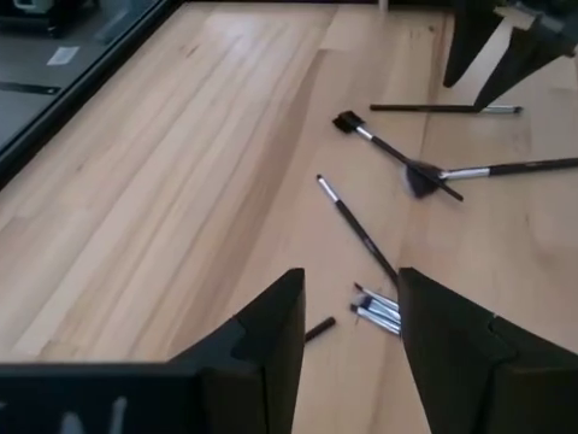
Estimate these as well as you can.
**How deep is the brush at (347, 122) relative to the fingertips, in the gripper's pointing direction?**
~11.3 in.

**What is the vertical displacement of the brush at (347, 122) from the gripper axis in the gripper's own frame?**
Up by 0.6 in.

